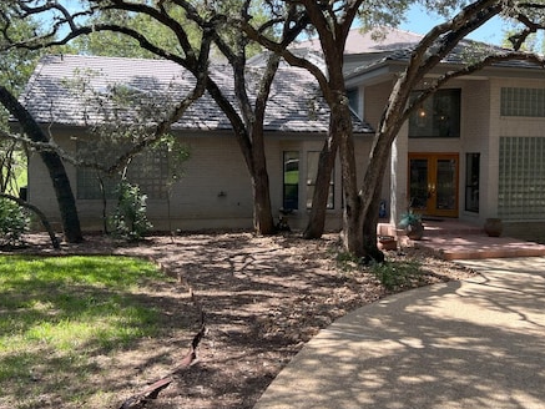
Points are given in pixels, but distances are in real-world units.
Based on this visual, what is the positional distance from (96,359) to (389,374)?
9.60ft

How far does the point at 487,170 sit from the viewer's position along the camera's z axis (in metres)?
15.2

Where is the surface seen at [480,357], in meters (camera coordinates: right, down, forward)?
(2.23, 1.63, 5.98)

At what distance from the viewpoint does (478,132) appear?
15.7m

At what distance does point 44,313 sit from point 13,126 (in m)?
8.60

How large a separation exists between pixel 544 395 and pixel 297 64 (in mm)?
7137

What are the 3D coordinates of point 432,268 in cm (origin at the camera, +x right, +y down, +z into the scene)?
(311, 125, 1087)

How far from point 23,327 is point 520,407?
556 centimetres

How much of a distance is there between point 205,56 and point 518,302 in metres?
7.44

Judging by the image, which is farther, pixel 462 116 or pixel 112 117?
pixel 462 116

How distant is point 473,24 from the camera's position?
10.9 metres

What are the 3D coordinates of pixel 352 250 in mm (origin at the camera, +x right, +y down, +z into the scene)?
(1540, 871, 10848)

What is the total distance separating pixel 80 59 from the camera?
1975 cm

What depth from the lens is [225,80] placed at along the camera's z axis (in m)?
19.0

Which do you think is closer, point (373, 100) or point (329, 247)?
point (329, 247)

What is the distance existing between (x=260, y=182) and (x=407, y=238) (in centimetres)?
416

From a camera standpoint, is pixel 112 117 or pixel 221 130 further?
pixel 221 130

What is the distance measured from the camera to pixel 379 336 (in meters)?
6.77

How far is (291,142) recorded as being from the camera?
17.1 meters

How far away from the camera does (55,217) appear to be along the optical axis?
626 inches

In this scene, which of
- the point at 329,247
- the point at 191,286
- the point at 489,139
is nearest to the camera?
the point at 191,286

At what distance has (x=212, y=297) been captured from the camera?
28.4 ft

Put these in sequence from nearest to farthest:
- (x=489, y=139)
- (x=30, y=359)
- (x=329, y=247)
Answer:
(x=30, y=359)
(x=329, y=247)
(x=489, y=139)
